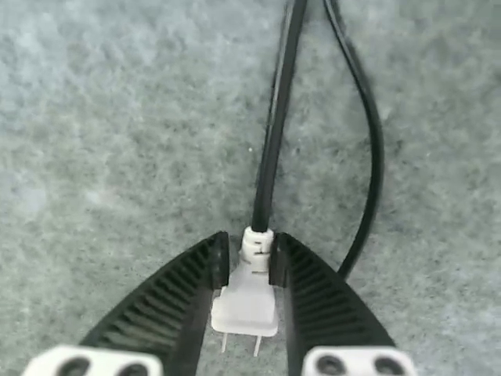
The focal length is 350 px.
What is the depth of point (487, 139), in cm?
11.5
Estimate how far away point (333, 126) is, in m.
0.111
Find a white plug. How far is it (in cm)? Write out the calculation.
Pixel: (244, 309)
Endpoints: (244, 231), (244, 334)
Span in the image = 334 - 231 = 103 px
Actual span ~ 3.9 cm
Depth = focal length * actual span / span in the image = 350 * 3.9 / 103 = 13.3 cm
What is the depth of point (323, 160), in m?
0.115
